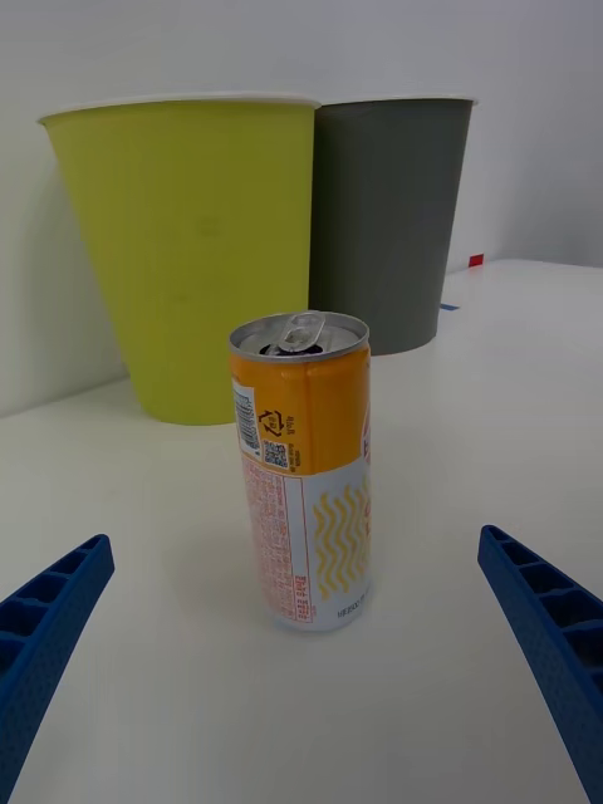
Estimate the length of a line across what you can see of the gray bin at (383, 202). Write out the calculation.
True size: about 23.0 cm
Opposite edges: (382, 354), (394, 99)
Size in pixels = sqrt((394 - 382)^2 + (354 - 99)^2) = 255 px
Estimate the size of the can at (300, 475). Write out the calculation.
True size: about 13.6 cm
Opposite edges: (300, 313), (300, 628)
Size in pixels = 628 - 313 = 315 px
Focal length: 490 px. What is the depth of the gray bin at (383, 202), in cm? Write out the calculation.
Distance from the camera = focal length * true size / size in pixels = 490 * 23.0 / 255 = 44.2 cm
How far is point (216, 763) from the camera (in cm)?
17.2
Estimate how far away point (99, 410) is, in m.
0.451
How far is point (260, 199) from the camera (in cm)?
33.6
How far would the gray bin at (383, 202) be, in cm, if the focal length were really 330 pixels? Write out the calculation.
Distance from the camera = focal length * true size / size in pixels = 330 * 23.0 / 255 = 29.8 cm
